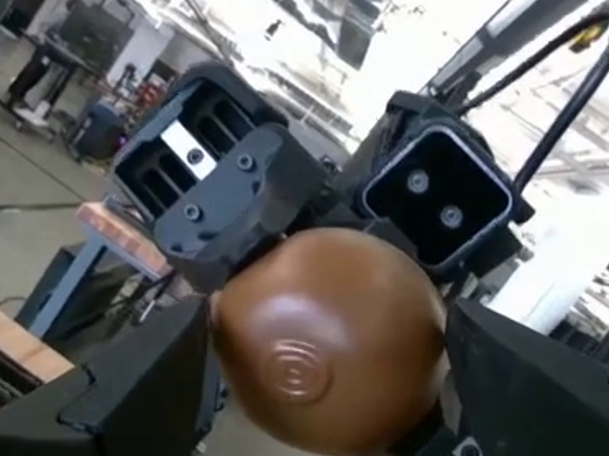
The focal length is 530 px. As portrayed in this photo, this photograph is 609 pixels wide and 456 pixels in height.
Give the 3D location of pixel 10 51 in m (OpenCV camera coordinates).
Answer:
(-2.829, -1.700, 4.953)

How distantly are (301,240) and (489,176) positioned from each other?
0.384 ft

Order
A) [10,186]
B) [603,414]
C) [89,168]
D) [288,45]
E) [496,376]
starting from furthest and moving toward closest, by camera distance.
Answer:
1. [89,168]
2. [288,45]
3. [10,186]
4. [496,376]
5. [603,414]

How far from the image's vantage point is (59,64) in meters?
5.01

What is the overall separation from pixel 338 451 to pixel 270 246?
0.150ft

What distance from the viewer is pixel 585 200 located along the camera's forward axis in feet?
14.17

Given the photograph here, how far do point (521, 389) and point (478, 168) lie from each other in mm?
139

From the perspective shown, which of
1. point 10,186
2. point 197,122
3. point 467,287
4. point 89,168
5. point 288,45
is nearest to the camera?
point 197,122

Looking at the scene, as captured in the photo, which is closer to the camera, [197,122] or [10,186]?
[197,122]

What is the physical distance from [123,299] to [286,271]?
2704mm

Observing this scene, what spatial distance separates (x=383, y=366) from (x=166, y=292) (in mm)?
1559

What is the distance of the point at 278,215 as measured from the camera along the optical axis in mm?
138

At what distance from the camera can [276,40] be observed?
4.91 metres

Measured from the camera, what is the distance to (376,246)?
0.12 meters

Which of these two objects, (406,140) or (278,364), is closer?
(278,364)

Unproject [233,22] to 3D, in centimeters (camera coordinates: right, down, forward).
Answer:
(-65.8, -190.8, 490.7)

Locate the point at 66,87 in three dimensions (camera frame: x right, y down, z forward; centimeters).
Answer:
(-232.5, -137.1, 506.4)

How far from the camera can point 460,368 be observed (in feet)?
0.32

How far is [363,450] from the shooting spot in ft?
0.35

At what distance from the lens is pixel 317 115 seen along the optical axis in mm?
5008

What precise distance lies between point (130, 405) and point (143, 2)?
5.54 metres

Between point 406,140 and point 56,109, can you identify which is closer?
point 406,140

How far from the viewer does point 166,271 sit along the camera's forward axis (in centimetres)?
158.9
